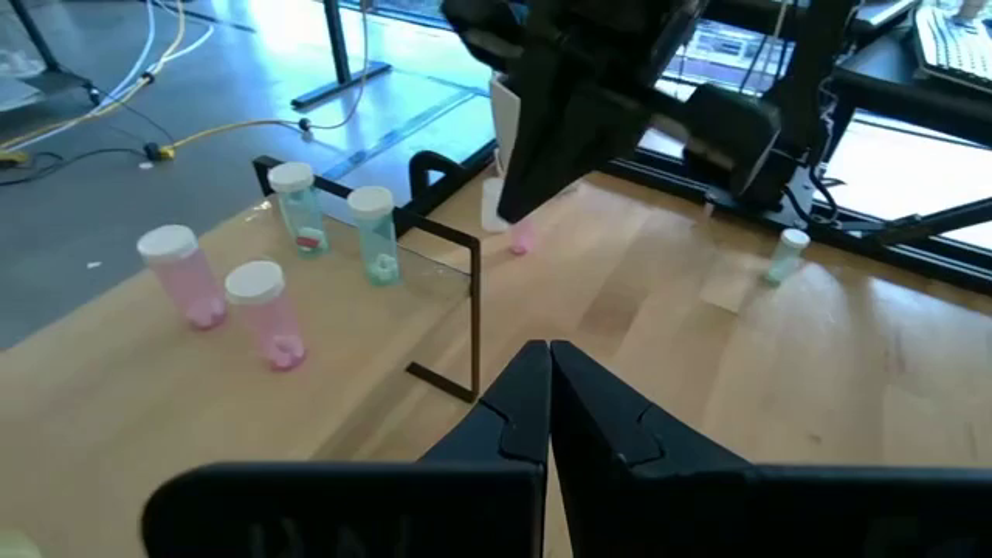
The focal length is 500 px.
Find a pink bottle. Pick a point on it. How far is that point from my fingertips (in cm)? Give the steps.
Where the fingertips would meet: at (546, 372), depth ≈ 11.0 cm
Pink bottle: at (171, 250), depth ≈ 26.8 cm
Ahead = object depth - fingertip depth = 26.8 - 11.0 = 15.8 cm
Right of the fingertips ≈ -18.7 cm
Down from the fingertips ≈ -3.7 cm
Distance = √(ahead² + right² + down²) = √(15.8² + (-18.7)² + (-3.7)²) = 24.8 cm
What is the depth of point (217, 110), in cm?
272.2
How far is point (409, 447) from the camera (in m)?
0.41
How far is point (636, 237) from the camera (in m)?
0.63
